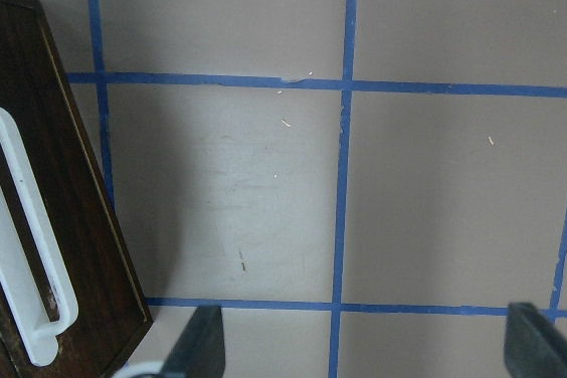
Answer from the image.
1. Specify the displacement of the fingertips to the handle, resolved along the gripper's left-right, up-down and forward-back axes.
Left: 22 cm, down: 9 cm, forward: 15 cm.
